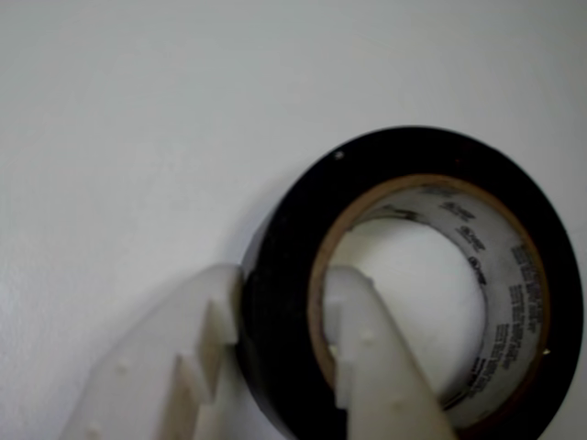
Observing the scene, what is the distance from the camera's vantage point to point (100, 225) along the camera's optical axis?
12.3 cm

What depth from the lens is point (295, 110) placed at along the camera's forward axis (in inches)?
5.88

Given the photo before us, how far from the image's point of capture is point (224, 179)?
136 mm

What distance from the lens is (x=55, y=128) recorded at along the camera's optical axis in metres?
0.128

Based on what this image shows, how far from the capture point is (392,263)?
0.480ft

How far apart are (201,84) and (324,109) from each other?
0.081 metres

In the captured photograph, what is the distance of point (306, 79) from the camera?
15.4 centimetres

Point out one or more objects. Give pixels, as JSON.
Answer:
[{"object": "roll", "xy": [404, 151]}]

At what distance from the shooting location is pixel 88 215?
0.123m

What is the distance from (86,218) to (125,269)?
1.39 inches

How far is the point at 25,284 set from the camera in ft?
0.374

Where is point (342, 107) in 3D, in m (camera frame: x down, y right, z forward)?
(-0.077, 0.038, 0.154)

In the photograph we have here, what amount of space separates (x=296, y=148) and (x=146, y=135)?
91mm

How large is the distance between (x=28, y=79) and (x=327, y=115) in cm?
18.4

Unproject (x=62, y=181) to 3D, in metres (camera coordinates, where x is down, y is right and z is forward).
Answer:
(-0.022, -0.124, 0.124)

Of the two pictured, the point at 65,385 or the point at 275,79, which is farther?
the point at 275,79
